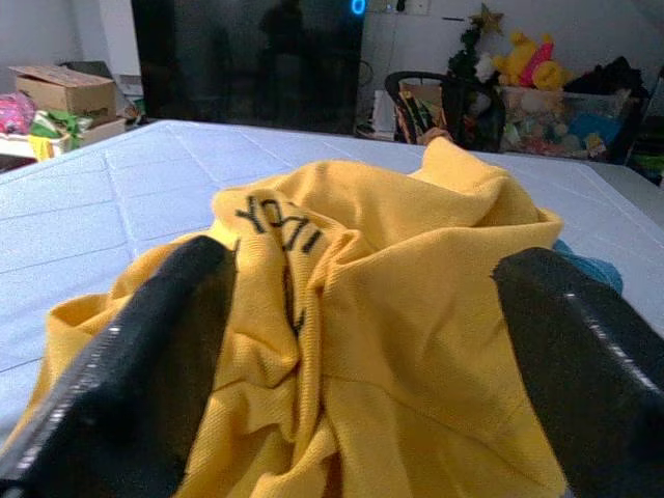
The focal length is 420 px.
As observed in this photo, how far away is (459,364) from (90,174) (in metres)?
0.503

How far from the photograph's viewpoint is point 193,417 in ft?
0.242

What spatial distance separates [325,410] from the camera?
12.2 centimetres

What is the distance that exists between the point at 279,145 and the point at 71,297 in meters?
0.456

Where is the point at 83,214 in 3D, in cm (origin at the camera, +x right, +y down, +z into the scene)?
(-23.7, -3.1, 40.6)

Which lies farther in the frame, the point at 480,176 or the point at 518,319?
the point at 480,176

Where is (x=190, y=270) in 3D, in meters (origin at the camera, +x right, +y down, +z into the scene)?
(-0.027, 0.005, 0.081)

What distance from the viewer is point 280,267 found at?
5.47 inches

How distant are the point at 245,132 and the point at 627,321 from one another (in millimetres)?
752

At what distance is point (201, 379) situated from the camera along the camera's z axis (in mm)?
77

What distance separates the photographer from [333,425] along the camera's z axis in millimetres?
119

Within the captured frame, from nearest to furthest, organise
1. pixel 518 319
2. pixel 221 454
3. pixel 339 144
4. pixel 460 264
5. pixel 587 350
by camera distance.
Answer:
pixel 587 350 → pixel 518 319 → pixel 221 454 → pixel 460 264 → pixel 339 144

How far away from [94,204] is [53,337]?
287 millimetres

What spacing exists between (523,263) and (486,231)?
6.1 centimetres

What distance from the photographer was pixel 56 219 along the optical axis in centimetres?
39.2

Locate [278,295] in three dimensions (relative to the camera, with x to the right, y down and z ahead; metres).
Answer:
(-0.017, 0.015, 0.134)

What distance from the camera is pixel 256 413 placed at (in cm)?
12.0

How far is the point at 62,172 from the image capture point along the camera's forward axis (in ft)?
1.655

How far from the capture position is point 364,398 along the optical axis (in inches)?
5.08

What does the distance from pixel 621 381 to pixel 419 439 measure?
0.317 feet

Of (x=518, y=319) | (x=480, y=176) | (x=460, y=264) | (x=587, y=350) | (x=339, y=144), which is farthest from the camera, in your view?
(x=339, y=144)

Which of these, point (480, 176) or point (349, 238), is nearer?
point (349, 238)
